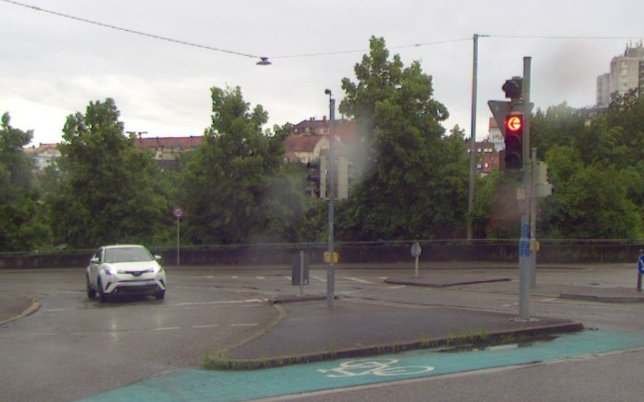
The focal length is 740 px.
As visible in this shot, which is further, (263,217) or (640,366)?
(263,217)

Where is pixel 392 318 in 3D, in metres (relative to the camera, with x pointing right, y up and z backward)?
(1.08, -1.74, -11.46)

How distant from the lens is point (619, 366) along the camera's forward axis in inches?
319

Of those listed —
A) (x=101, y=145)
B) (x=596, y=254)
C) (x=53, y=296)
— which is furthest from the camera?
(x=101, y=145)

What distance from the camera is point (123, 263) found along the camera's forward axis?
19826 millimetres

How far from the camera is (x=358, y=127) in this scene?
35.4 m

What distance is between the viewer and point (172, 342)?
10346 mm

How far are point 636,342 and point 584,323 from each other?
1.81 meters

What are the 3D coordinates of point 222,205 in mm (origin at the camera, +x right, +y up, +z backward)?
(-5423, -272, -39968)

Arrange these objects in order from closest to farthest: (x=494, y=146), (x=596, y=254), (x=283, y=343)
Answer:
(x=283, y=343)
(x=494, y=146)
(x=596, y=254)

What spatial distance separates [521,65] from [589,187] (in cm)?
1966

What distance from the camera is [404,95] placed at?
111ft

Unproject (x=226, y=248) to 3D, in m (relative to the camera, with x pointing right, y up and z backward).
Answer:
(-5.04, -2.41, -38.62)

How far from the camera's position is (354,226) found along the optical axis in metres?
36.4

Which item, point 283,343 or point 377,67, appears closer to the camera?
point 283,343

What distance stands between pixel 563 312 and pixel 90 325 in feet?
26.1

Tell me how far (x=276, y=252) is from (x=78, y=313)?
22.3 metres

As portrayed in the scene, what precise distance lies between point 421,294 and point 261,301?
147 inches

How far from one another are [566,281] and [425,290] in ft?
12.2

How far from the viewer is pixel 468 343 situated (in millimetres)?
9905

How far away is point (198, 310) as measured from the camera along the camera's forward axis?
14.7 m

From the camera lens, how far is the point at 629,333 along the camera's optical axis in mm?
10353
